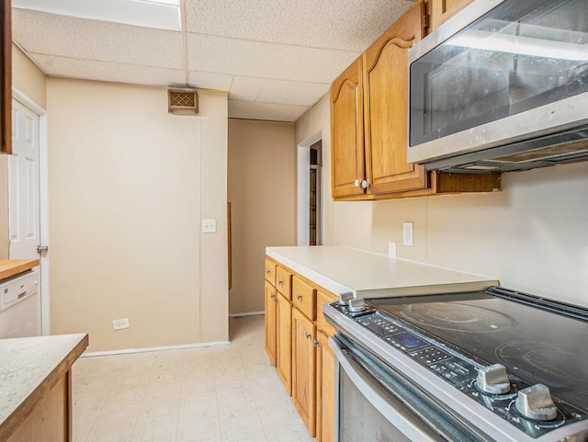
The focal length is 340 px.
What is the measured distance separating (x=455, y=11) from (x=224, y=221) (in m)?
2.37

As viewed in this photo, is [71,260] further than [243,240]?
No

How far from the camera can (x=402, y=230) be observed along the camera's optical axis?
1992mm

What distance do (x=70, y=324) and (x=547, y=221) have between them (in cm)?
324

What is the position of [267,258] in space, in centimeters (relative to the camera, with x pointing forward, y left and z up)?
(260, 20, -29)

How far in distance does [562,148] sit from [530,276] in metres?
0.53

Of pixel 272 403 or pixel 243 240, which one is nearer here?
pixel 272 403

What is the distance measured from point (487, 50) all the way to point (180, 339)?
2983 mm

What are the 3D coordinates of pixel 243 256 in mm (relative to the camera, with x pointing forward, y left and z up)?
(3908, 575, -412)

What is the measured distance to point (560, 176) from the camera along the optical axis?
1107 millimetres

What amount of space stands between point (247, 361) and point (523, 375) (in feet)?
7.78

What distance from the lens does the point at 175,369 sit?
2.58 metres

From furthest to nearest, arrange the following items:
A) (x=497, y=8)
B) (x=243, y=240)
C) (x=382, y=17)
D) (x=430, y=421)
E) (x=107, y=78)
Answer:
(x=243, y=240) > (x=107, y=78) > (x=382, y=17) > (x=497, y=8) > (x=430, y=421)

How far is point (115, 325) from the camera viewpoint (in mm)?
2861

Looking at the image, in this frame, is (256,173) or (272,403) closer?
(272,403)

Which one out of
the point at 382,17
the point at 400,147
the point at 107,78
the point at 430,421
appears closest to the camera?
the point at 430,421

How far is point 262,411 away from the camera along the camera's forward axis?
2.04 meters

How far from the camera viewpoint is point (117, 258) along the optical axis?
2859mm

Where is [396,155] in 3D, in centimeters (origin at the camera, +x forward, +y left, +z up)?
(148, -45, 28)

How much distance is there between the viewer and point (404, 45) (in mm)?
1404

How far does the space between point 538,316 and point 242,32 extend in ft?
6.56

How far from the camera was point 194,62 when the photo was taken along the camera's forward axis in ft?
7.96

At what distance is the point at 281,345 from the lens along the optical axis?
2.21 meters
